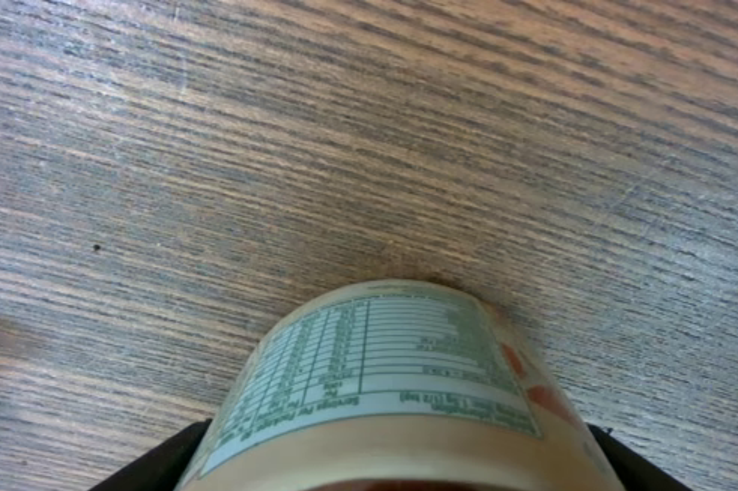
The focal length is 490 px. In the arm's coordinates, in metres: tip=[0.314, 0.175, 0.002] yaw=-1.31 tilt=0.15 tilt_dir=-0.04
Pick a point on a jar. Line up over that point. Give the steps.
Jar: at (397, 433)
Where the gripper would land: (391, 405)
Gap right in the picture ~ -0.001 m
Gap up in the picture ~ 0.024 m, after correcting for the viewing angle (in raw pixels, the point is below the landing spot)
Picture right, in the arm's axes = (cos(yaw), sin(yaw)) = (cos(-1.31), sin(-1.31)) = (0.258, -0.966)
Picture up, in the arm's axes = (-sin(yaw), cos(yaw)) = (0.966, 0.258)
Move = gap right * picture right + gap up * picture up = -0.001 * (0.258, -0.966) + 0.024 * (0.966, 0.258) = (0.023, 0.007) m
Target = tip + move = (0.314, 0.175) + (0.023, 0.007) = (0.337, 0.182) m
Length of the move = sqrt(0.023**2 + 0.007**2) = 0.024 m
Lined up already (within 0.02 m)? 0.024 >= 0.02, so no
